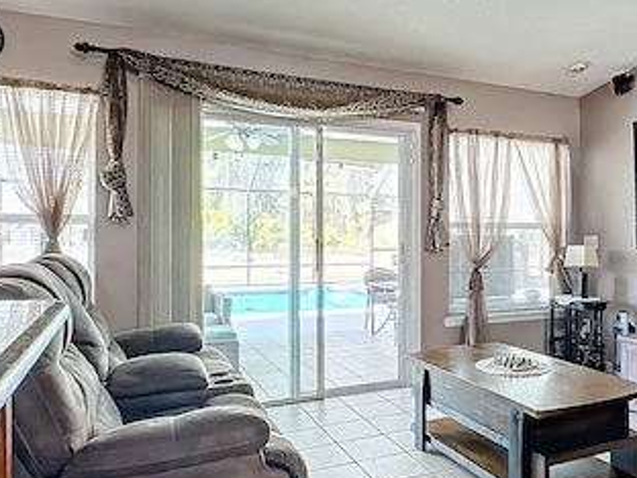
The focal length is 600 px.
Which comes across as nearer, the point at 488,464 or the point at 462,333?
the point at 488,464

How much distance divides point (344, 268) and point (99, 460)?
9.45 feet

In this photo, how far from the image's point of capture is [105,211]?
3942mm

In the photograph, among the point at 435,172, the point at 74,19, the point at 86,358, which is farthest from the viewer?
the point at 435,172

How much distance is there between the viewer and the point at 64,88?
383 cm

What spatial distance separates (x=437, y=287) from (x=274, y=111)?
1852 mm

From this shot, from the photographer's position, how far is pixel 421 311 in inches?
183

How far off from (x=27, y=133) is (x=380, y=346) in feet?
9.66

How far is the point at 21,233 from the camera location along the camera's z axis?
386cm

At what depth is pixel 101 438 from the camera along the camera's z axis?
1.93 metres

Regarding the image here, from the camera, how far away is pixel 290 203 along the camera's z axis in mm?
4413

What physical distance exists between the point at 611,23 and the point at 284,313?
311 centimetres

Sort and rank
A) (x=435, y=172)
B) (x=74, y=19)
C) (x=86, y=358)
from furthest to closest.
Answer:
(x=435, y=172), (x=74, y=19), (x=86, y=358)

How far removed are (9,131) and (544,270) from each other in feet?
13.4

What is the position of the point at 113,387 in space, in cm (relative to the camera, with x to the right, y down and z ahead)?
(-86, 64, 275)

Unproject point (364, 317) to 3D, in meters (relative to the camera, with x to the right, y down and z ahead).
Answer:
(0.40, 0.64, 4.89)

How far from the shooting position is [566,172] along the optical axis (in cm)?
511

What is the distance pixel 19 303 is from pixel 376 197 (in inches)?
142

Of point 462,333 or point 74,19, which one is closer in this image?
point 74,19

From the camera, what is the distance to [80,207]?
397cm

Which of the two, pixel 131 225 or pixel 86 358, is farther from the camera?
pixel 131 225

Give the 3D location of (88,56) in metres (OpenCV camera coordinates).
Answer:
(-1.35, -1.11, 3.90)

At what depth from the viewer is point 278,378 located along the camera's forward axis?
4.48 metres
